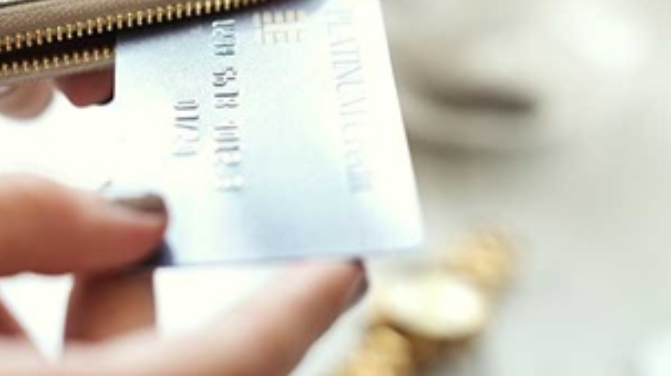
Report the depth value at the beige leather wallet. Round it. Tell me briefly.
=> Roughly 15 inches from the viewpoint.
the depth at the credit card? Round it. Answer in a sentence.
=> It's roughly 14 inches from the lens.
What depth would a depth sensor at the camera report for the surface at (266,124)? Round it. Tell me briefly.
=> Somewhere near 14 inches.
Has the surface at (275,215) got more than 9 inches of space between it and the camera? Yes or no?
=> Yes
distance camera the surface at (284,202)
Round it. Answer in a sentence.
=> I'd estimate 14 inches.
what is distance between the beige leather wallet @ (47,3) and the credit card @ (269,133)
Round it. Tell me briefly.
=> roughly 2 inches
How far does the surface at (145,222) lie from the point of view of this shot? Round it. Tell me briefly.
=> Approximately 14 inches.
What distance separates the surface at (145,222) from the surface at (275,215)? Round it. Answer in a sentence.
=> The distance is about 1 inch.
